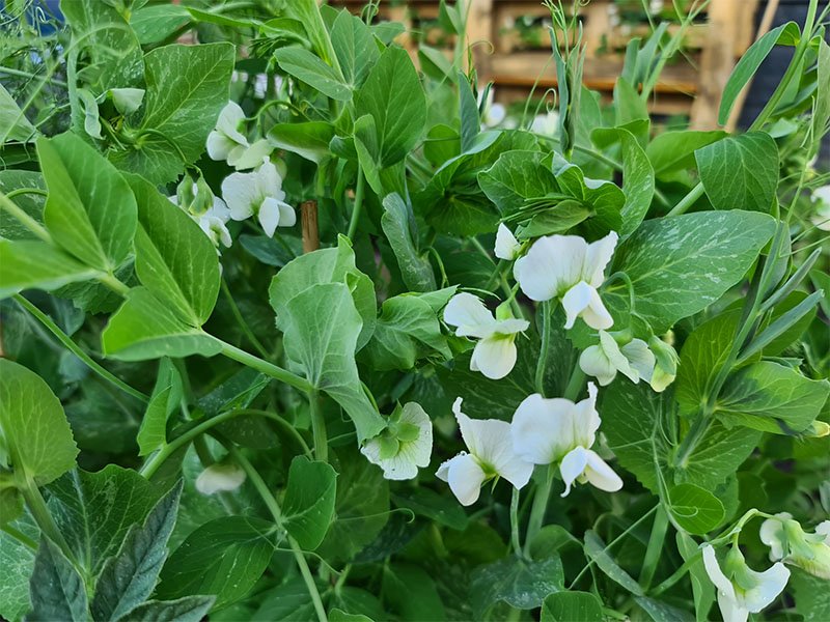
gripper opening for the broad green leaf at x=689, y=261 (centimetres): 3.2
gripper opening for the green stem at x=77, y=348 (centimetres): 0.3
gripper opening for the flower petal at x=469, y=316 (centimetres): 1.7
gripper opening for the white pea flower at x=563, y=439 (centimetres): 3.1
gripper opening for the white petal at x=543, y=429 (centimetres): 2.2
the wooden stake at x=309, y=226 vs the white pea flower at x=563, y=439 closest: white pea flower
